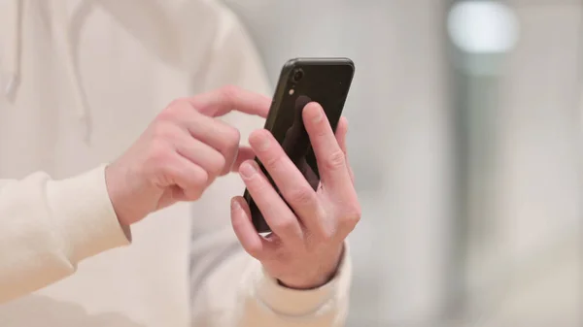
Prompt: What's the distance from my viewpoint to the black smartphone at (291, 109)?
Response: 0.68 m.

Prompt: Determine whether the point at (95, 46) is positioned at a distance of less than 1.3 m from the camera. (Y/N)
Response: Y.

Prompt: Give the depth of the point at (224, 101) relative to the camera.
Response: 0.73 m.

